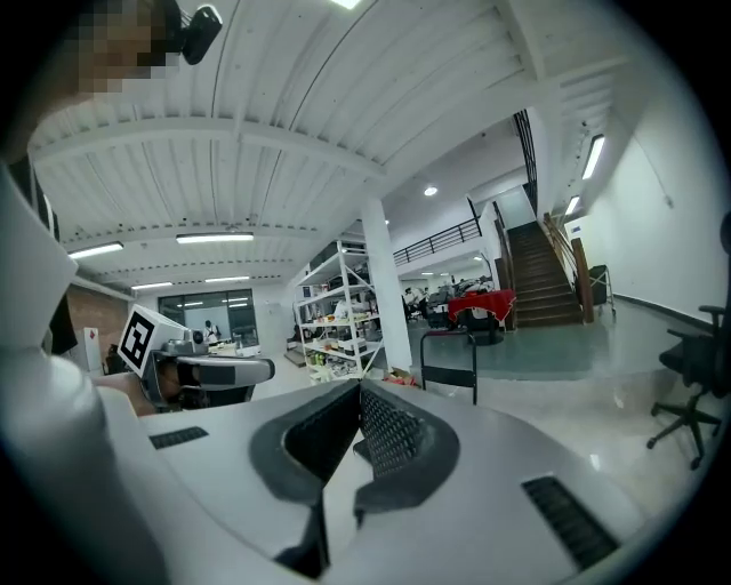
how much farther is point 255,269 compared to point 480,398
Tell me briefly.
10.9ft more distance.
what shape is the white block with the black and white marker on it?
like a cube
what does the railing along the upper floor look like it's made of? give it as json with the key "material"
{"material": "metal"}
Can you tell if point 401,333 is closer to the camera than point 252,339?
yes
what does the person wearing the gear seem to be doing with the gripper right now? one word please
holding
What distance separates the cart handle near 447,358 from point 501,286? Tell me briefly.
Close to 5.5ft.
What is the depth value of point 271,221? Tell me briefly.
The depth is 8.7ft.
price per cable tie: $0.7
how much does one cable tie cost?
$0.7 each
